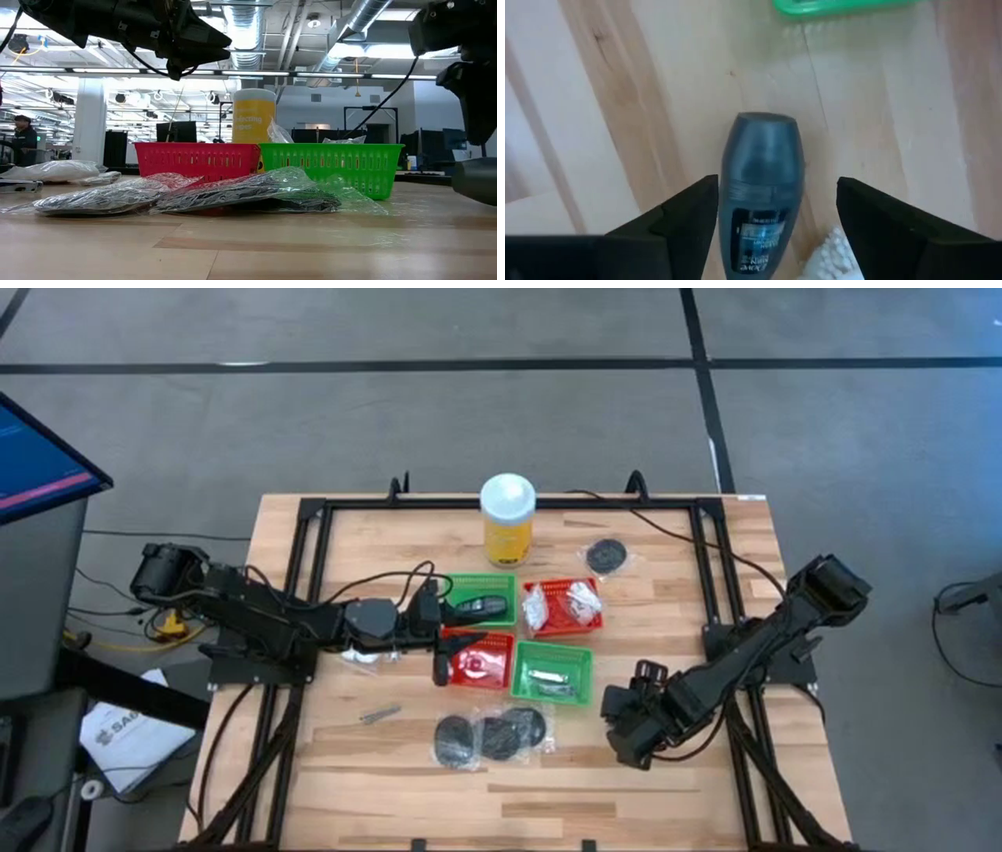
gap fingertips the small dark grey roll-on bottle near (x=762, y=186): 2 cm.
